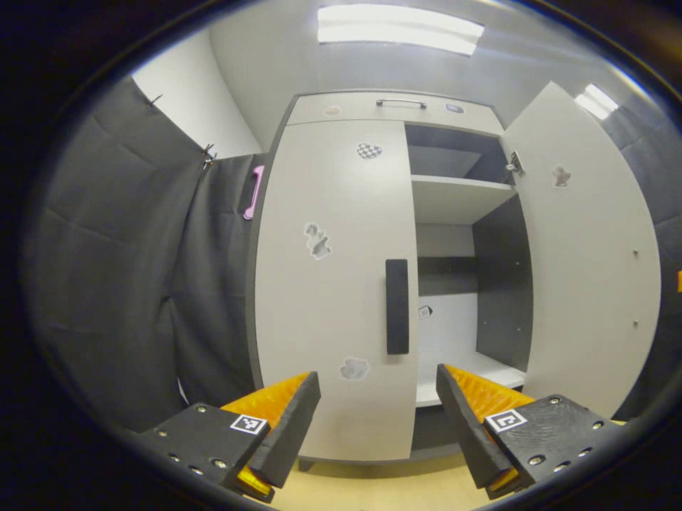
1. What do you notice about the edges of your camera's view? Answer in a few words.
Dark, with curved fisheye distortion
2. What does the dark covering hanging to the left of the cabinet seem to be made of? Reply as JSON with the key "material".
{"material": "fabric"}
3. The spot at <543, 140> vs the shoe cabinet at pixel <391, 107>: is the first one farther from the camera?
No
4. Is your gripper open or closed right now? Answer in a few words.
It's open
5. How far into the scene is the spot at <467, 248>, counting from the camera? Round it. Spell it out.
Twenty-four inches
